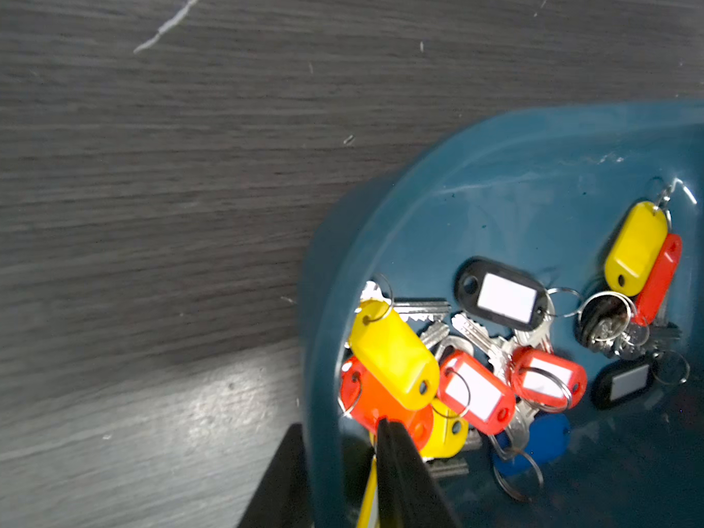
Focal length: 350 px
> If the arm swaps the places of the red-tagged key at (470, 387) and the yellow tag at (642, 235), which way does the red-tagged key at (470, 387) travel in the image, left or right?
Right
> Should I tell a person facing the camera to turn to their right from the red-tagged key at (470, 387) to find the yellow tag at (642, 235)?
No
